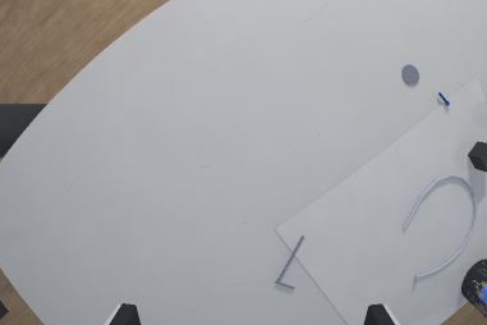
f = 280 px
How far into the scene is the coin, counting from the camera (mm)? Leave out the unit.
277
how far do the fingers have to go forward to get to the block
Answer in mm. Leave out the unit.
188
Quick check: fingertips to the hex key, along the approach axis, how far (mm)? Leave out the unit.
205
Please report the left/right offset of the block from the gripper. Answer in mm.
296 to the right
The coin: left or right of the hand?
right
